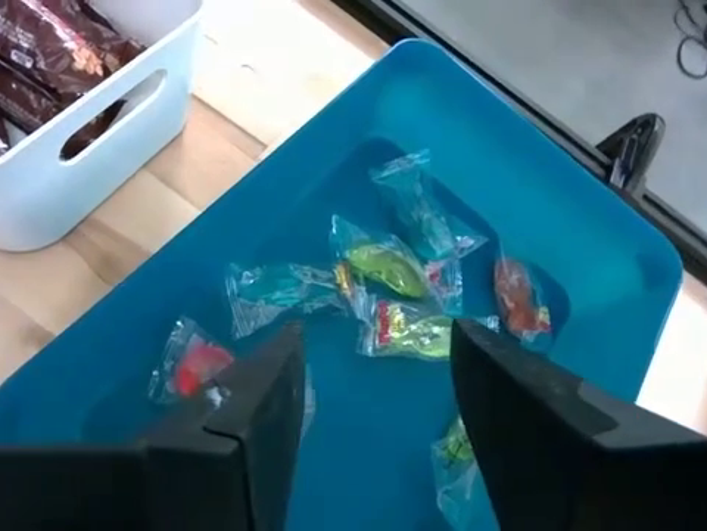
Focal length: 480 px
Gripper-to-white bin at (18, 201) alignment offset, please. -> Left by 132 millimeters / up by 15 millimeters
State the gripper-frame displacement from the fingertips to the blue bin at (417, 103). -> Right by 30 millimeters / up by 44 millimeters / forward by 194 millimeters
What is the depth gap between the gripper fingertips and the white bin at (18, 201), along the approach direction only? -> 77 millimeters
